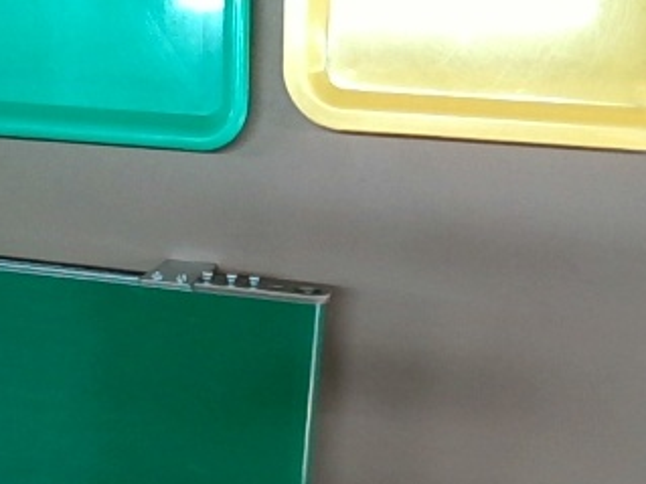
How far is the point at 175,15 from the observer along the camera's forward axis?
0.522 m

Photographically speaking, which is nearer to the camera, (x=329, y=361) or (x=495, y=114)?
(x=495, y=114)

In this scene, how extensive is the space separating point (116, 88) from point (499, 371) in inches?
12.57

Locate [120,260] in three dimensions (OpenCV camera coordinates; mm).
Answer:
(-139, 14, 556)

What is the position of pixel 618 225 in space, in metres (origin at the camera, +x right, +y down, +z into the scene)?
(0.196, -0.011, 0.508)

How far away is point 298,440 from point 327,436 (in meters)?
0.066

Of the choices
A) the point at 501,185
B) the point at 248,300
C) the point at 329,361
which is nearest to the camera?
the point at 248,300

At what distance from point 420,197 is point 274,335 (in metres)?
0.134

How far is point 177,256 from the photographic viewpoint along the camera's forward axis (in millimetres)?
551

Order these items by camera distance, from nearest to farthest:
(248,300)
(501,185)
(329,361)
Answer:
(248,300)
(501,185)
(329,361)

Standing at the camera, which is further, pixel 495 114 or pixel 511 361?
pixel 511 361

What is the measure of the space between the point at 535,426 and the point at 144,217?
0.308 metres

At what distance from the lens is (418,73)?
1.671 feet

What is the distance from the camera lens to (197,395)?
1.622 ft

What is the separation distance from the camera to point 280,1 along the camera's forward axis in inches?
20.14

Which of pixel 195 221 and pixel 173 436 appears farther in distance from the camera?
pixel 195 221

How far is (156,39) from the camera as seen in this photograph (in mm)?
526

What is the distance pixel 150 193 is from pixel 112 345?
0.362ft

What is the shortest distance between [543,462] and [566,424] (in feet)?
0.110

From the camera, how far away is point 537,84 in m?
0.501

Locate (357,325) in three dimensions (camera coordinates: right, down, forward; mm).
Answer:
(24, 58, 542)

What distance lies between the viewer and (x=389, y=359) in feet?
1.783

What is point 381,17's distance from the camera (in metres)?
0.507
